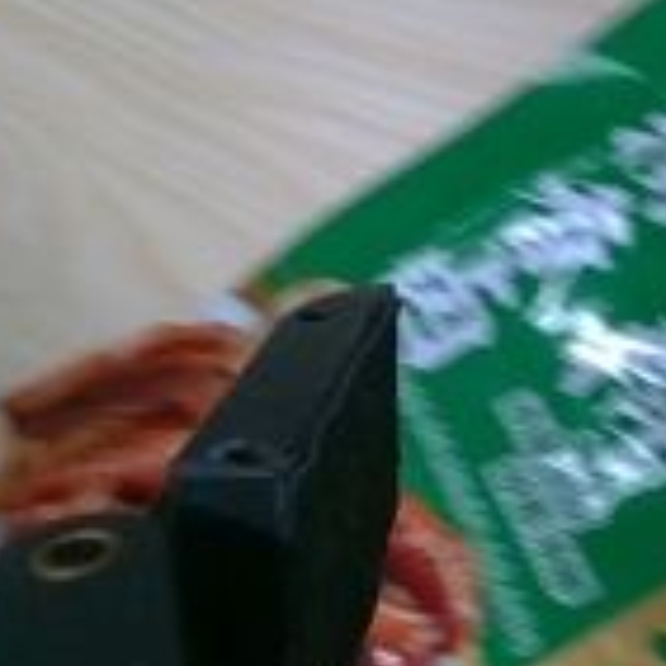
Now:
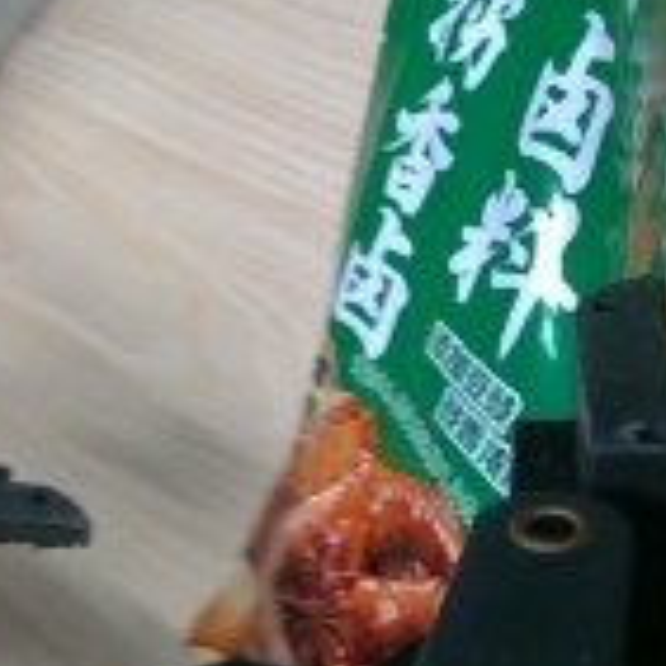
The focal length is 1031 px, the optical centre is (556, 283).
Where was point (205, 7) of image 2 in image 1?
out of view
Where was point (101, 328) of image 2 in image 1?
out of view
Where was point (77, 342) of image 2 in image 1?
out of view
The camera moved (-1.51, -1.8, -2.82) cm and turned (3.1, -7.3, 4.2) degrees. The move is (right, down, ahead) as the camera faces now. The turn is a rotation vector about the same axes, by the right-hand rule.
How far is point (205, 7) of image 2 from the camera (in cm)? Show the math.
Match in image 1: out of view, so can't triangulate
Depth by eye: about 35.6 cm
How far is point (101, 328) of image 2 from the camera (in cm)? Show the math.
Match in image 1: out of view, so can't triangulate
Depth by eye: about 30.5 cm
